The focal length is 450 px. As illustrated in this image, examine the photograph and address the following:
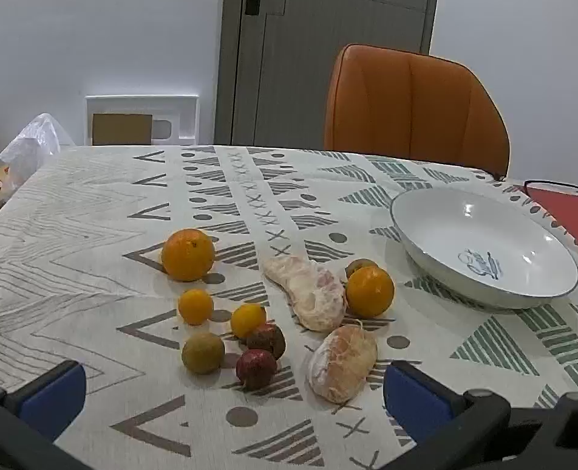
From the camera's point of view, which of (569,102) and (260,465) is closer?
(260,465)

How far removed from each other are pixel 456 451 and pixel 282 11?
6.096 feet

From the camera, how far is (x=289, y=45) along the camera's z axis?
174.8 centimetres

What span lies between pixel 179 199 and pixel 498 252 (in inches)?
14.25

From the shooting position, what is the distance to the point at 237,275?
1.241 ft

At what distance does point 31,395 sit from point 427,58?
1.08 m

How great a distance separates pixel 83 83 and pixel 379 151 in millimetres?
1315

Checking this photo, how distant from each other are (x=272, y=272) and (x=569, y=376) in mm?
272

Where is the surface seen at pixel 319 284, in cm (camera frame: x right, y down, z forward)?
(2.4, 3.9, 35.3)

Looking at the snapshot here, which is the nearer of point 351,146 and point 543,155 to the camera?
point 351,146

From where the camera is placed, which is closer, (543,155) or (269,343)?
(269,343)

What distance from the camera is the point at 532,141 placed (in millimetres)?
1279

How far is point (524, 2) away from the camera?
1209 mm

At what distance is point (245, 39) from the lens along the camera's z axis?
1703mm

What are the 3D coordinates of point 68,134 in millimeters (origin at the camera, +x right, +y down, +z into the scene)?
(-919, -436, 1719)

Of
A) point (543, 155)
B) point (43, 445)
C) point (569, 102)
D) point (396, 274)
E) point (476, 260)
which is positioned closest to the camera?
point (43, 445)

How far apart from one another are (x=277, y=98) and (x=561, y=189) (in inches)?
51.53

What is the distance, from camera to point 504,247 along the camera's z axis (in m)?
0.48

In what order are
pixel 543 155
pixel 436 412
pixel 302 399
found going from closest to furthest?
pixel 436 412
pixel 302 399
pixel 543 155

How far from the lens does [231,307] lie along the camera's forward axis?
339 millimetres

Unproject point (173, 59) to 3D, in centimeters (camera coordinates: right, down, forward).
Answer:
(-44.7, -71.3, 168.3)

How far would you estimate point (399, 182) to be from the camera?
0.60 meters

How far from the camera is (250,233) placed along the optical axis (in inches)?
16.72
